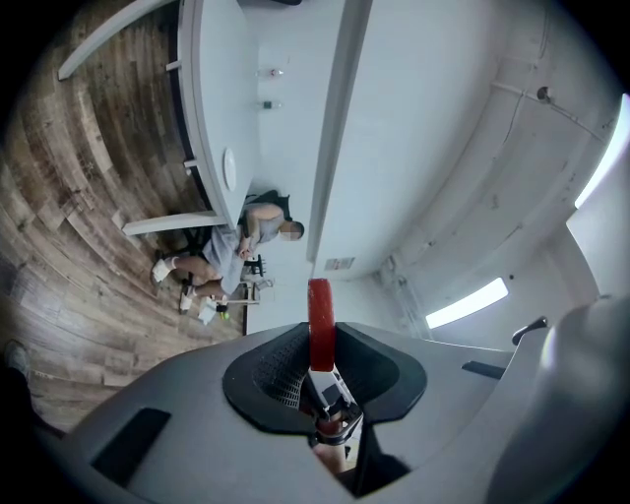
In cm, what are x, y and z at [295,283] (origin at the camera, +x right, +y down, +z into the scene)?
(-49.8, 69.8, 318.2)

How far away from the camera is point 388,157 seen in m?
1.269

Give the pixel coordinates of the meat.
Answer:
(322, 320)

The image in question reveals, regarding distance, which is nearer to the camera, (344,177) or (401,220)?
(344,177)

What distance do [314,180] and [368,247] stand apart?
152.0 centimetres

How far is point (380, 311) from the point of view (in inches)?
118.45

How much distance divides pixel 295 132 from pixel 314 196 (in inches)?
29.16

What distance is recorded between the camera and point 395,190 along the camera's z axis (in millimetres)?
1621

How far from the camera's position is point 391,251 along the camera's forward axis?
2.760m

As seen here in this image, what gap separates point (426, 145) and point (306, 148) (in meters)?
1.265

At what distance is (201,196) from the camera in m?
1.369

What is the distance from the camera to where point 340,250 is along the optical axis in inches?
95.52

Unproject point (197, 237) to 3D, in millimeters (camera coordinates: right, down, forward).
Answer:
(-1133, -126, 1159)

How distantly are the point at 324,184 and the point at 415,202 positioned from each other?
1.311 meters

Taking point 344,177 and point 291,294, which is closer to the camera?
point 344,177

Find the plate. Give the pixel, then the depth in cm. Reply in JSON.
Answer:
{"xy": [229, 168], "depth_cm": 51.7}

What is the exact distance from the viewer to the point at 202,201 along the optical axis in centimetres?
139.0

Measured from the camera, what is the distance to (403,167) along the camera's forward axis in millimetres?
1380

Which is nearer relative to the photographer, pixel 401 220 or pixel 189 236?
pixel 189 236
